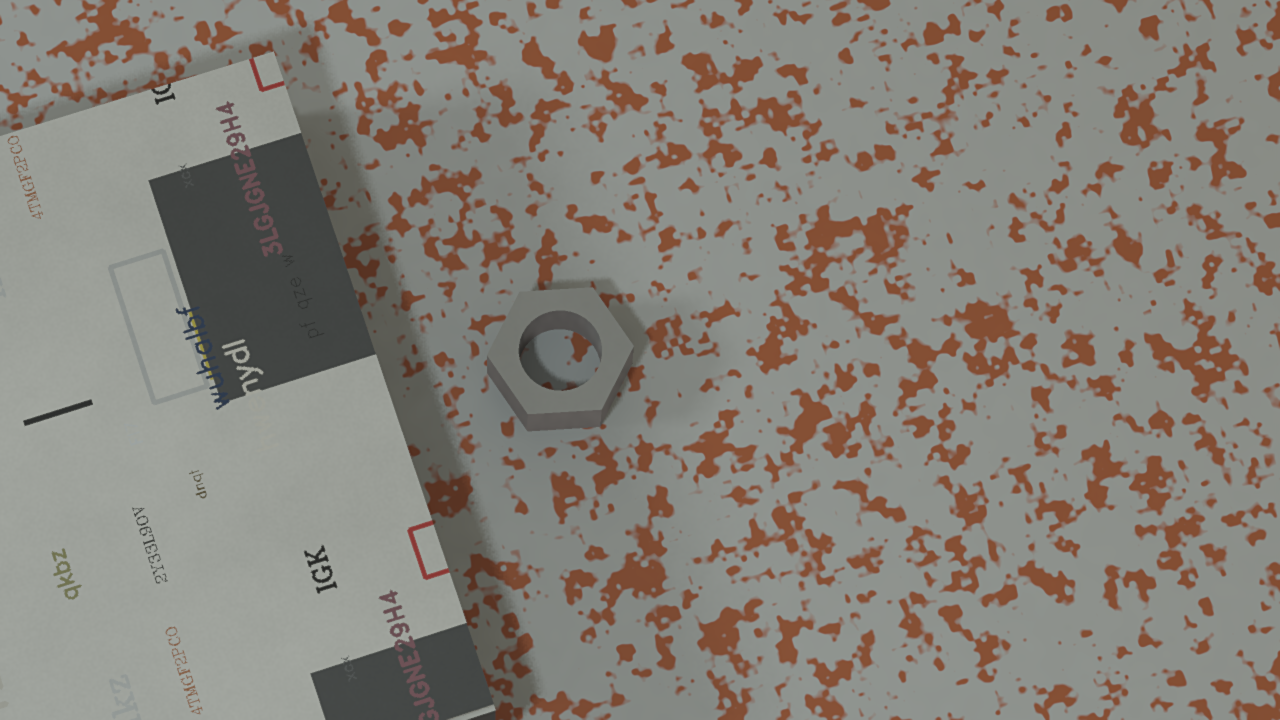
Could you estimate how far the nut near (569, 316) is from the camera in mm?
Approximately 1031 millimetres.
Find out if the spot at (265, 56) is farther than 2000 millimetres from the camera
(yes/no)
no
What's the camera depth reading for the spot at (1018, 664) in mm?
The spot at (1018, 664) sits about 1024 millimetres away.
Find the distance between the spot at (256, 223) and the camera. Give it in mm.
Depth: 1008 millimetres.
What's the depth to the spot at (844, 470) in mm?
It's 1034 millimetres away.
